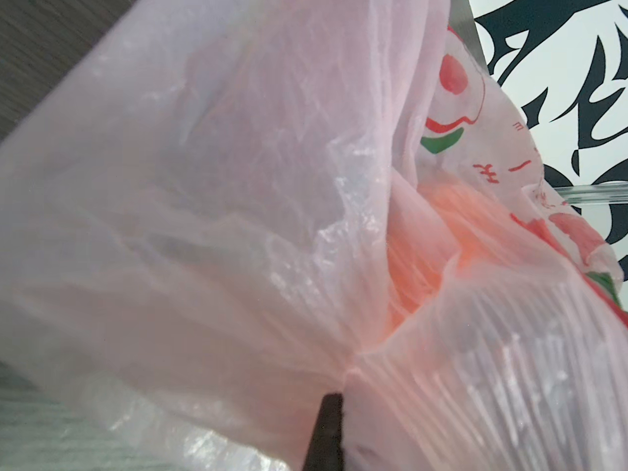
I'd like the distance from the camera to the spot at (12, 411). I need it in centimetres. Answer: ~11.4 centimetres
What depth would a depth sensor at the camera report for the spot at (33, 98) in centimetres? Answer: ~11.5 centimetres
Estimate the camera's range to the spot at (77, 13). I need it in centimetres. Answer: ~12.3 centimetres
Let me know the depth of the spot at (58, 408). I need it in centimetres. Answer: ~12.3 centimetres
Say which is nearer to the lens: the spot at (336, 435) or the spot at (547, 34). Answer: the spot at (336, 435)
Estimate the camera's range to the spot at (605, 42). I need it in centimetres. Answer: ~52.4 centimetres
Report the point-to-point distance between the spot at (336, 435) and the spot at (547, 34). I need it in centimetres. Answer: ~71.6 centimetres
